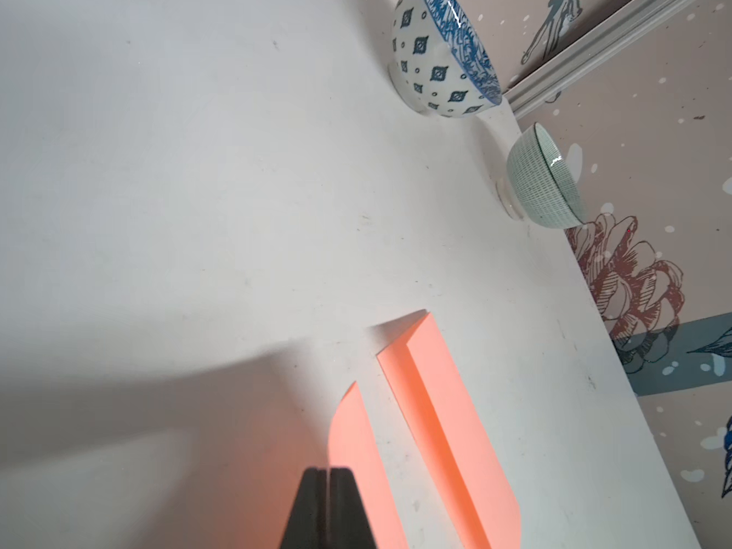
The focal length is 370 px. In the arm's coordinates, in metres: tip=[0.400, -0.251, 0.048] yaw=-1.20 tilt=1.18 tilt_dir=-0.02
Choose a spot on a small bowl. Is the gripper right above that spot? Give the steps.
Small bowl: at (444, 79)
Going straight down, the gripper lands at: (261, 490)
Offset right in the image ≈ 0.095 m
Offset up in the image ≈ 0.247 m
Image right, in the arm's axes = (cos(yaw), sin(yaw)) = (cos(-1.20), sin(-1.20)) = (0.362, -0.932)
Image up, in the arm's axes = (-sin(yaw), cos(yaw)) = (0.932, 0.362)
Move = offset right * image right + offset up * image up = 0.095 * (0.362, -0.932) + 0.247 * (0.932, 0.362) = (0.265, 0.001) m
Goal = tip + move = (0.400, -0.251) + (0.265, 0.001) = (0.665, -0.250) m
Length of the move = sqrt(0.265^2 + 0.001^2) = 0.265 m
Lined up (within 0.02 m)? 0.265 >= 0.02, so no
